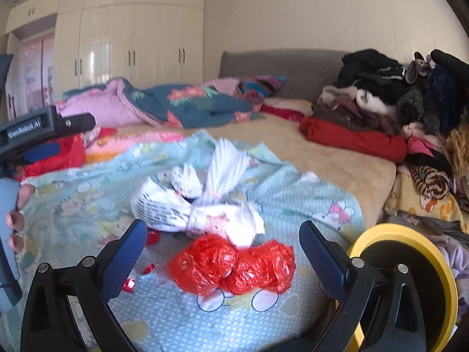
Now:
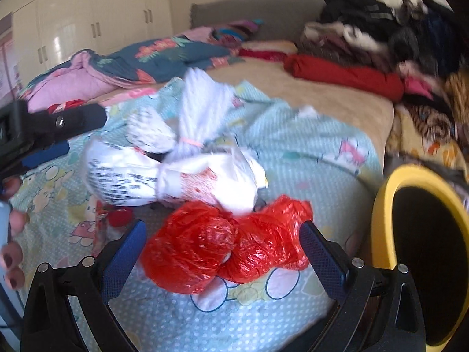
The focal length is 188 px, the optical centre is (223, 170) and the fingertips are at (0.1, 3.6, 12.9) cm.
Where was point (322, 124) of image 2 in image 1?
[319, 188]
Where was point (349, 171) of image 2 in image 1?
[333, 228]
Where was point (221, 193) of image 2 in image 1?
[231, 232]
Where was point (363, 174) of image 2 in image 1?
[345, 231]
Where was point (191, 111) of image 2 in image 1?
[217, 171]
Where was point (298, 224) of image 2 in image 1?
[280, 259]
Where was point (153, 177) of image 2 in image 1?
[187, 214]
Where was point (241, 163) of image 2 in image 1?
[247, 213]
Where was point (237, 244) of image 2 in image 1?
[236, 264]
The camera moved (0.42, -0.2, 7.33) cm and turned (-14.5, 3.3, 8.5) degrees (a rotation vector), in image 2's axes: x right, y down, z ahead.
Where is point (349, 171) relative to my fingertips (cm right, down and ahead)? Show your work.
Match in image 1: (333, 228)
Lens distortion: large, but it has little effect on this depth
Without the rotation = (333, 228) rotated by (14.5, -3.3, -8.5) degrees = (319, 163)
Disparity in x = 319 - 349 = -30 px
Pixels from centre = 319 - 223 = 96 px
Depth = (focal length · move right - pixels from centre · move ahead) / disparity = (188 · 0.42 - 96 · 7.33) / (-30) = (78.96 - 703.68) / (-30) = -624.72 / (-30) = 20.8 cm
Right of the camera ≈ 16.7 cm
Down from the camera ≈ 0.2 cm
From the fingertips = (right, down, depth) - fingertips = (16.7, 0.2, 20.8) - (0.1, 3.6, 12.9) = (16.6, -3.4, 7.9) cm
Is that point where the fingertips would close? no
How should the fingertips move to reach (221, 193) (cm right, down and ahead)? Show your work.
Match in image 1: (231, 232)
Lens distortion: too large to triangulate
Depth ≈ 13.3 cm
Right of the camera = (x - centre x) · depth / focal length = (221 - 223) · 13.3 / 188 = -0.1 cm
Down from the camera = (y - centre y) · depth / focal length = (193 - 170) · 13.3 / 188 = 1.6 cm
From the fingertips = (right, down, depth) - fingertips = (-0.1, 1.6, 13.3) - (0.1, 3.6, 12.9) = (-0.2, -2.0, 0.4) cm
Is that point where the fingertips would close? maybe
